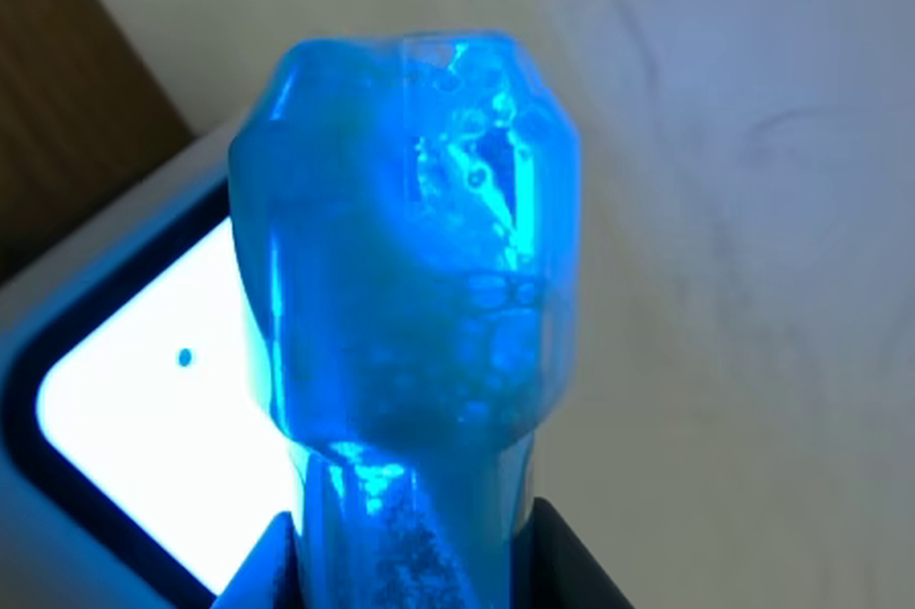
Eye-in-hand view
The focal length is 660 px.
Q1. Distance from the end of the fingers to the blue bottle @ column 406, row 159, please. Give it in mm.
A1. Roughly 57 millimeters

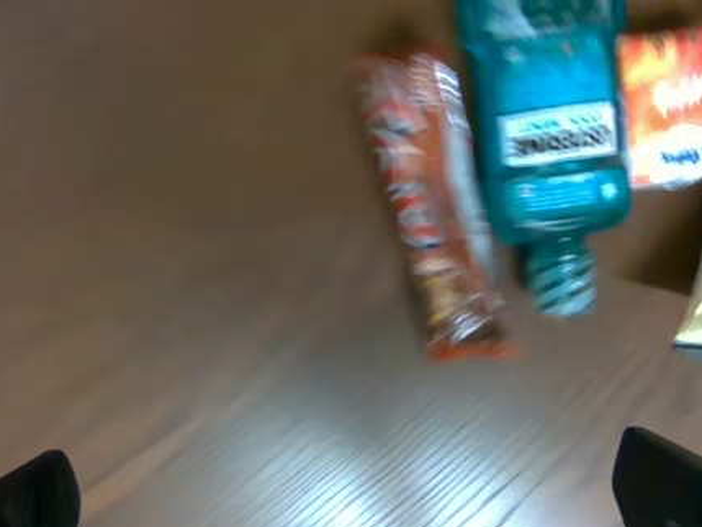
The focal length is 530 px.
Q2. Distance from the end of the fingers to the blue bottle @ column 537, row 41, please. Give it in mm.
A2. Roughly 249 millimeters

